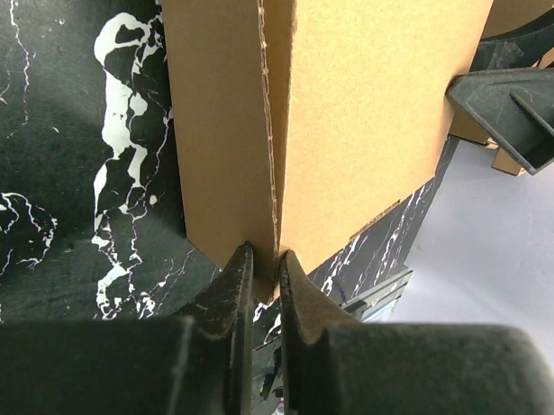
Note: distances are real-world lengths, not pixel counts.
How far off is the spot at pixel column 85, row 212 from the spot at pixel column 274, row 86?
Roughly 9 cm
For the spot at pixel column 274, row 86 and the spot at pixel column 47, row 291, which is farther from the camera?
The spot at pixel column 47, row 291
distance camera the spot at pixel column 379, row 244
Roughly 45 cm
Tell me by how much the spot at pixel column 543, row 42 is farther from the camera than the spot at pixel column 412, row 58.
Roughly 10 cm
